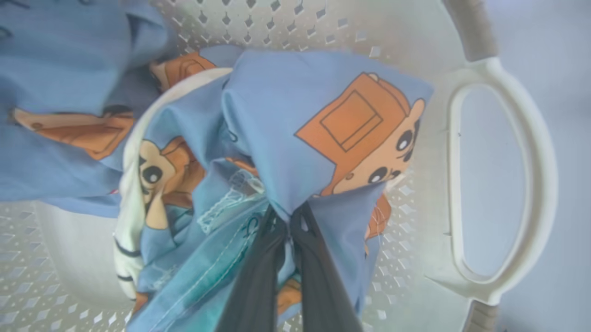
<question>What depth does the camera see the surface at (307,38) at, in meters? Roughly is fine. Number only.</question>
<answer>0.14</answer>
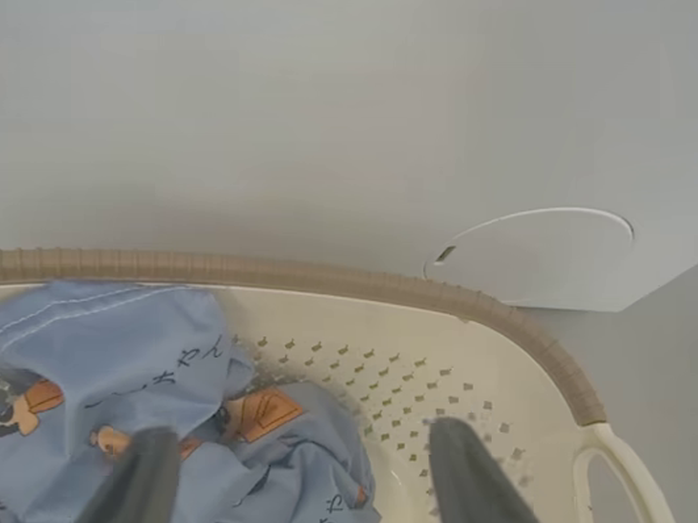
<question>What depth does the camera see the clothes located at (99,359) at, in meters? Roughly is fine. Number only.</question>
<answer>0.22</answer>
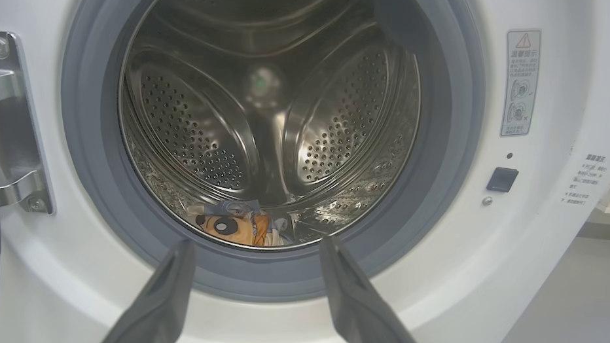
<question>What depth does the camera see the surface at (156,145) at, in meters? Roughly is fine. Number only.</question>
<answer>0.60</answer>
